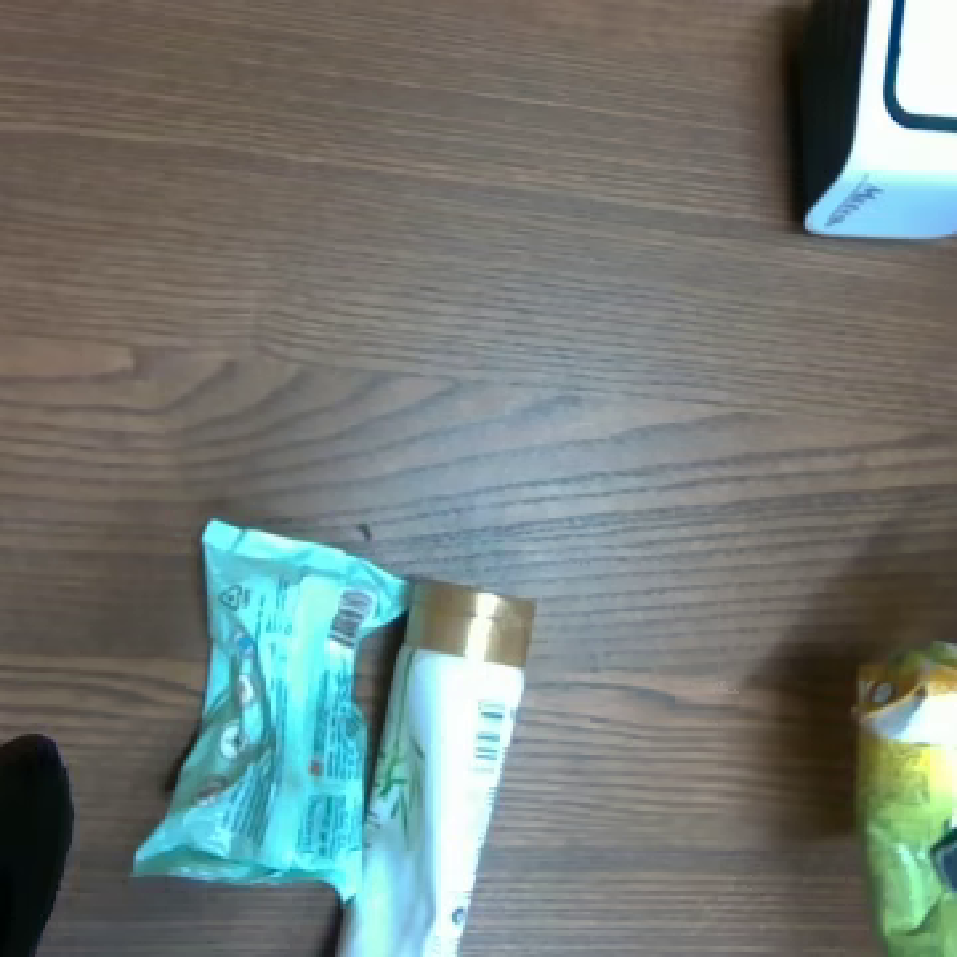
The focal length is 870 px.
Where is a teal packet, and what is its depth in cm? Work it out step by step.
Pixel: (259, 825)
Endpoints: (244, 880), (315, 545)
Size in pixels = sqrt((315 - 244)^2 + (880 - 545)^2) = 342 px
Real size: about 12.3 cm
Distance from the camera = focal length * real size / size in pixels = 870 * 12.3 / 342 = 31.3 cm
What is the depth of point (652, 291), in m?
0.391
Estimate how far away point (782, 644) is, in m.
0.385
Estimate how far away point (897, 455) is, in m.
0.407
